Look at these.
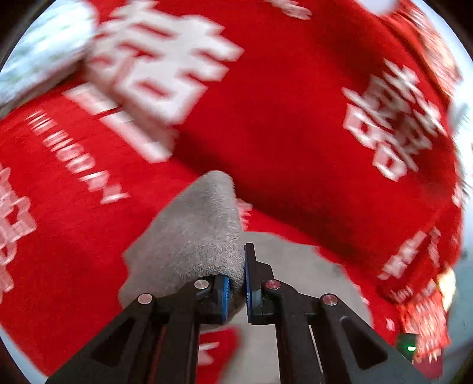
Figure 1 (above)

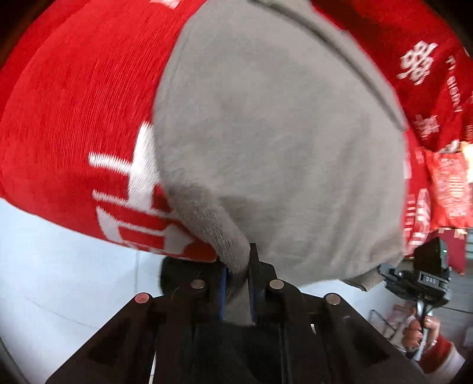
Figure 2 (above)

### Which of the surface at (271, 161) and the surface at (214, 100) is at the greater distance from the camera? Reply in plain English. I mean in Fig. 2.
From the camera's viewpoint, the farther of the surface at (271, 161) and the surface at (214, 100) is the surface at (271, 161).

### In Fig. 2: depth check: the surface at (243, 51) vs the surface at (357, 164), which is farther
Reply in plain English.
Checking the surface at (243, 51) against the surface at (357, 164), the farther from the camera turns out to be the surface at (357, 164).

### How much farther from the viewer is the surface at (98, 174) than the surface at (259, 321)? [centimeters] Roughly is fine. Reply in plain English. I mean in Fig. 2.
The additional distance from the camera to the surface at (98, 174), beyond the surface at (259, 321), is 5 cm.

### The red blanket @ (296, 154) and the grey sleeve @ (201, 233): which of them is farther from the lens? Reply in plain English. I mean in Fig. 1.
Checking the red blanket @ (296, 154) against the grey sleeve @ (201, 233), the farther from the camera turns out to be the red blanket.

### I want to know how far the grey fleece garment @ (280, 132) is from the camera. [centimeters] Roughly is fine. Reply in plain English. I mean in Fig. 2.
In camera coordinates, the grey fleece garment @ (280, 132) has a depth of 14 cm.

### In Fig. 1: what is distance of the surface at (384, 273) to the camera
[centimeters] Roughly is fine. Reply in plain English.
The estimated depth of the surface at (384, 273) from the camera is 39 cm.

